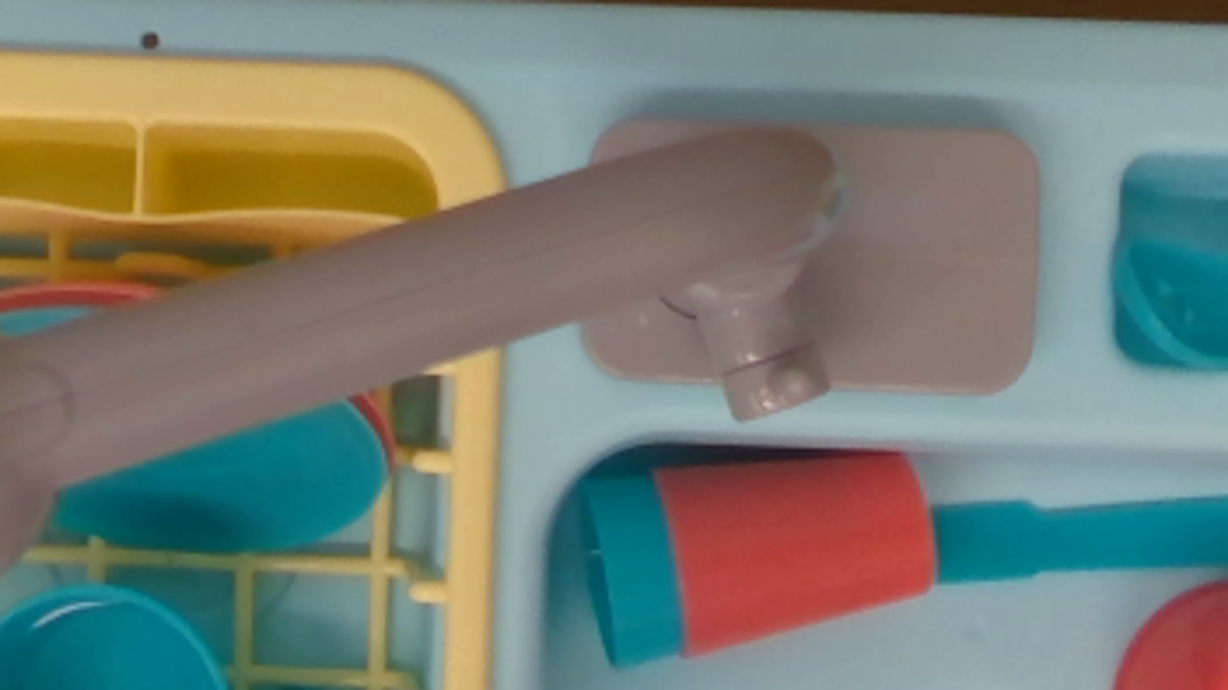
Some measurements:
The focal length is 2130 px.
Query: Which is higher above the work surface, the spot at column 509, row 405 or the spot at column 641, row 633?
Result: The spot at column 509, row 405.
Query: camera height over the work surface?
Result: Roughly 51.7 cm.
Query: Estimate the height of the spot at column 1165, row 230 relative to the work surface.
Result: Roughly 7.7 cm.
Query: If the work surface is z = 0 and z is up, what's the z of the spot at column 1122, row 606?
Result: Roughly 4.1 cm.
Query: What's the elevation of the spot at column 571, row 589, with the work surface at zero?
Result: Roughly 5.1 cm.
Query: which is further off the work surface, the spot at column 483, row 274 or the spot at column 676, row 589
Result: The spot at column 483, row 274.
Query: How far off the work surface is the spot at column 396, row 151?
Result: Roughly 10.3 cm.
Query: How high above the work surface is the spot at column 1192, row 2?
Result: Roughly 0.0 cm.
